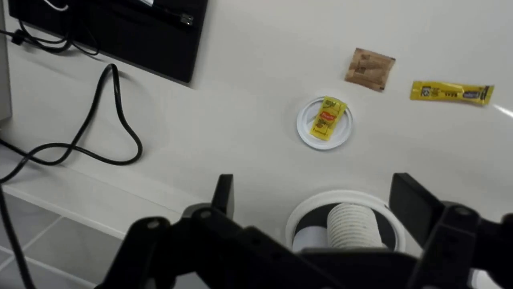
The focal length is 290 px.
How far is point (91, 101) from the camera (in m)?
0.569
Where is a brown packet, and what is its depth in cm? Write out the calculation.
Pixel: (371, 65)
Endpoints: (350, 63), (388, 75)
Size in the image = sqrt((388 - 350)^2 + (75 - 63)^2) = 40 px
True size ≈ 5.9 cm
Depth = focal length * true size / size in the image = 290 * 5.9 / 40 = 42.8 cm
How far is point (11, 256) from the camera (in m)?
0.488
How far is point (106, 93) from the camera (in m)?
0.553
